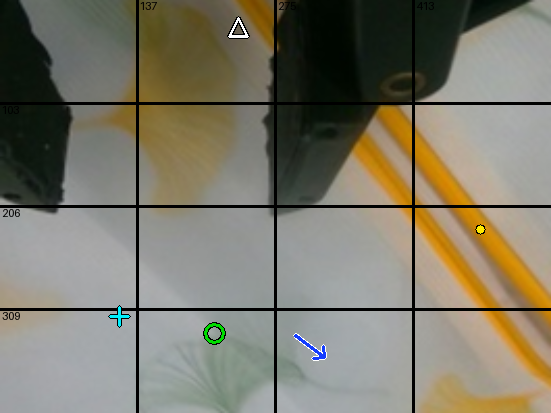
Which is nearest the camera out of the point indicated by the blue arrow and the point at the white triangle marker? the point at the white triangle marker
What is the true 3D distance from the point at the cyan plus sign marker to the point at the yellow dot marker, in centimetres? approximately 11 centimetres
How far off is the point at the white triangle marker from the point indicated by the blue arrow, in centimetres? approximately 11 centimetres
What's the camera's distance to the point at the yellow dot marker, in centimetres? approximately 15 centimetres
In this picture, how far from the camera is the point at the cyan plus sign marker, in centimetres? approximately 16 centimetres
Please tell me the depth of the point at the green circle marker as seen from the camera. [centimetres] approximately 16 centimetres
